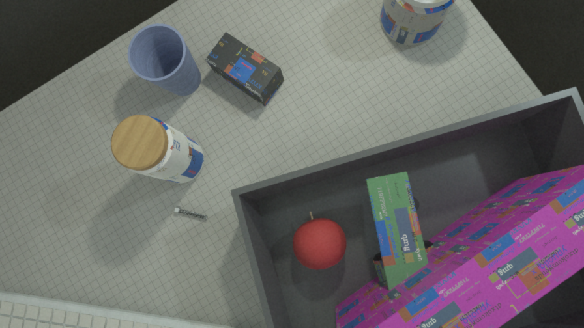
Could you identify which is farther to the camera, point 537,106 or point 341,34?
point 341,34

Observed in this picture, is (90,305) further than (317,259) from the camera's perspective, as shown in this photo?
Yes

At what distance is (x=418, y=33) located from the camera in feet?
1.76

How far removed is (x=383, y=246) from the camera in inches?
17.42

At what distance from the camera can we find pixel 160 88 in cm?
60.3

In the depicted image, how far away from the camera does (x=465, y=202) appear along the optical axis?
0.54 meters

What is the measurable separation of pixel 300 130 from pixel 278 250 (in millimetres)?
166

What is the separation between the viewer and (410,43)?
22.33 inches

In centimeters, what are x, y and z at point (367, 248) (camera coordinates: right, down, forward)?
(9.9, 11.0, 54.4)

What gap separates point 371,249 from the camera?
0.54 metres

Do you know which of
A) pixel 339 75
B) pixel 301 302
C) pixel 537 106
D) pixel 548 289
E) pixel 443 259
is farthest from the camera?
pixel 339 75

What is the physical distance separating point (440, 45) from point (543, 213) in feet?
1.01

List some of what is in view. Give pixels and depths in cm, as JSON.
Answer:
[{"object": "box", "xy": [245, 69], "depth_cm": 54.3}, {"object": "jar", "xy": [156, 150], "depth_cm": 44.2}, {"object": "bolt", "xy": [189, 213], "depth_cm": 56.7}, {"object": "cup", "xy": [163, 58], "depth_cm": 57.3}]

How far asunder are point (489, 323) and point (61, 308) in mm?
522

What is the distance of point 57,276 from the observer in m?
0.58

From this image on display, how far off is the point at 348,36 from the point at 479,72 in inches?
7.30

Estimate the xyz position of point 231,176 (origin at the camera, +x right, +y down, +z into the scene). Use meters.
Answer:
(-0.084, 0.018, 0.576)

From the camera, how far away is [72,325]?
0.55 metres
